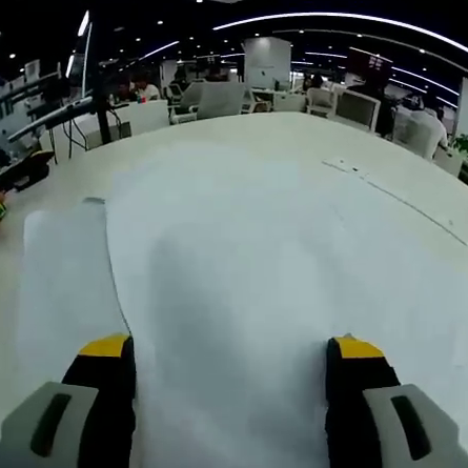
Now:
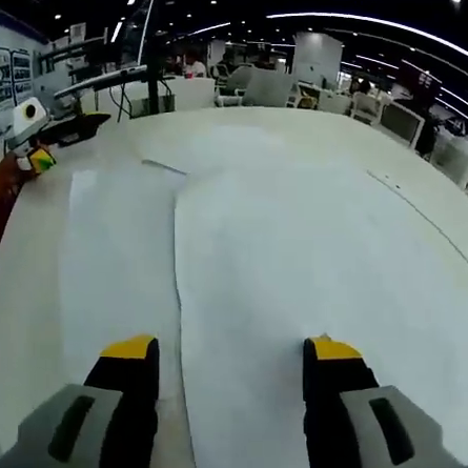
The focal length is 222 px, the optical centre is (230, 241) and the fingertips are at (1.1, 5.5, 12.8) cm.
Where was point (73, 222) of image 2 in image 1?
[28, 267]
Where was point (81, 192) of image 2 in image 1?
[33, 236]
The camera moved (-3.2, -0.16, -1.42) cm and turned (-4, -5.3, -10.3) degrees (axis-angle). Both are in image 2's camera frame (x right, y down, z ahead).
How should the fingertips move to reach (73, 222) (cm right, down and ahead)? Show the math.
In image 1: (28, 267)
Lens distortion: too large to triangulate
Estimated depth ≈ 18.7 cm
Right of the camera ≈ -16.3 cm
Down from the camera ≈ -2.0 cm
From the fingertips = (right, down, depth) − fingertips = (-16.3, -2.0, 18.7) − (1.1, 5.5, 12.8) = (-17.4, -7.5, 5.9) cm
Would closing now pinch that exact spot? no
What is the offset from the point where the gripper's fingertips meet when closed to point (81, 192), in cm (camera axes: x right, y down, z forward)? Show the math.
In image 1: (33, 236)
Lens distortion: too large to triangulate
Estimated depth ≈ 22.6 cm
Right of the camera ≈ -18.6 cm
Down from the camera ≈ -6.1 cm
From the fingertips = (right, down, depth) − fingertips = (-18.6, -6.1, 22.6) − (1.1, 5.5, 12.8) = (-19.7, -11.6, 9.8) cm
Would closing now pinch that exact spot? no
